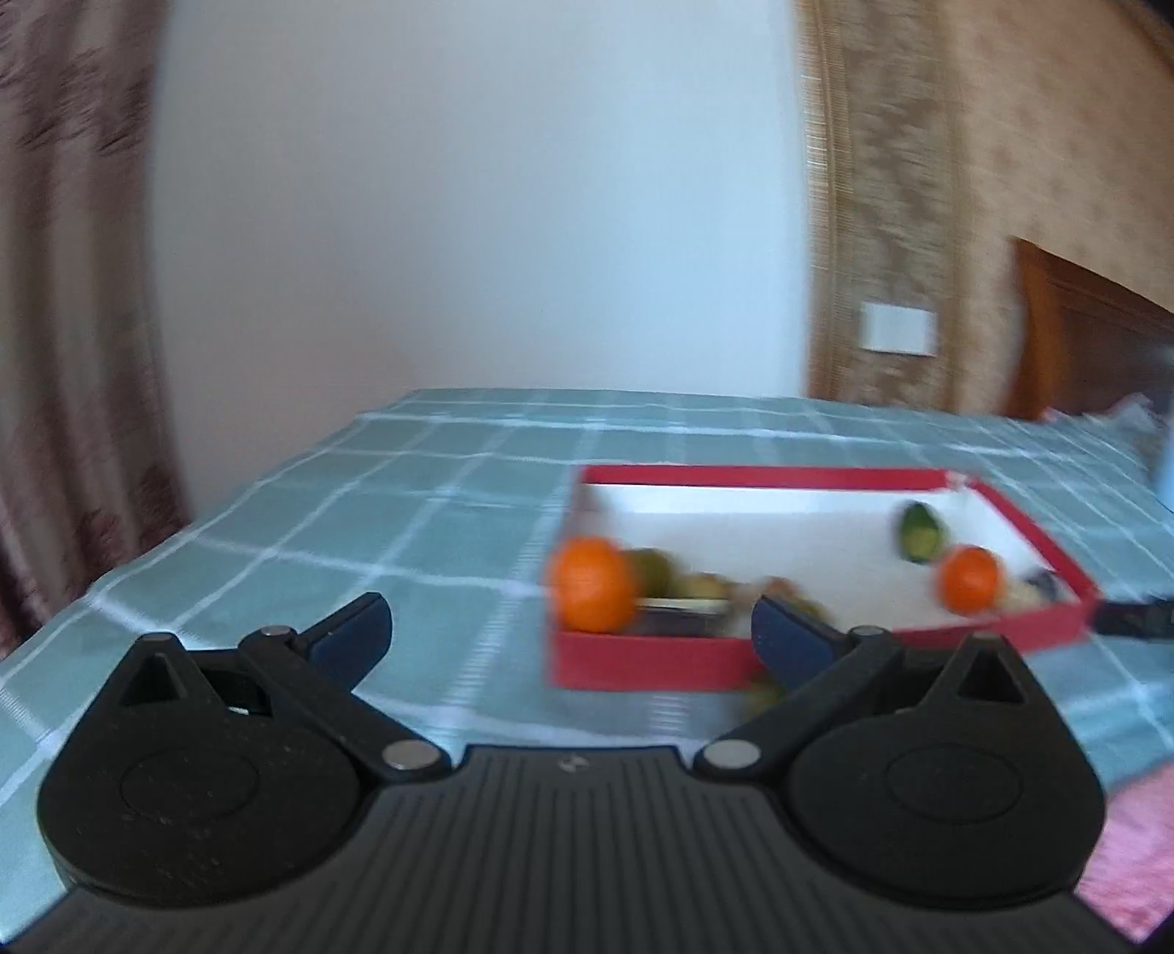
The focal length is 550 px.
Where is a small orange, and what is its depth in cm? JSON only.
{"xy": [593, 584], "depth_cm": 21.1}
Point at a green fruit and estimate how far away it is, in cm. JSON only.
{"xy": [923, 538], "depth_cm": 29.9}
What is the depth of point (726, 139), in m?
0.830
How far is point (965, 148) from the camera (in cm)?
82.2
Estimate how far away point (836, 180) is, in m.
0.784
